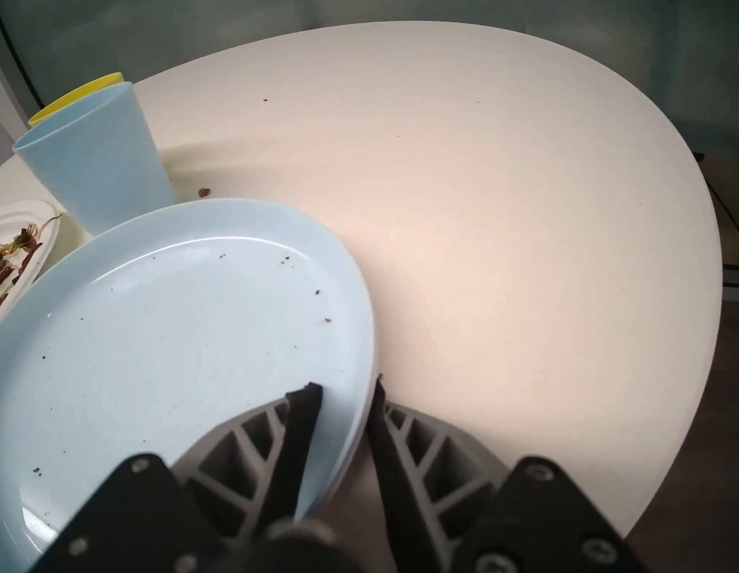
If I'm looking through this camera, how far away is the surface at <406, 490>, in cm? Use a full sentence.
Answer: The image puts the surface at <406, 490> at a depth of 7.4 cm.
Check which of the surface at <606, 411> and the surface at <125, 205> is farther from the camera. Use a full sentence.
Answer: In terms of distance to the camera, between the surface at <606, 411> and the surface at <125, 205> the larger belongs to the surface at <125, 205>.
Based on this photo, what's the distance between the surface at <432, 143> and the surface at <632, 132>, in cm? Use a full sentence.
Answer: In the real scene, the surface at <432, 143> and the surface at <632, 132> are separated by 14.3 cm, point to point.
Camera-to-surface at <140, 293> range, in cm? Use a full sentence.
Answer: The image puts the surface at <140, 293> at a depth of 17.4 cm.
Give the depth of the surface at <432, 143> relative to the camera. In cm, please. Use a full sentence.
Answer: Relative to the camera, the surface at <432, 143> sits at a depth of 24.4 cm.
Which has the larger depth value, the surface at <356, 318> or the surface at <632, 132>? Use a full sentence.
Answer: Of the surface at <356, 318> and the surface at <632, 132>, the one farther from the camera is the surface at <632, 132>.
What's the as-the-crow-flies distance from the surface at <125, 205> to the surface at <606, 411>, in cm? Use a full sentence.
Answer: Measured point to point, the surface at <125, 205> and the surface at <606, 411> are 24.4 cm apart.
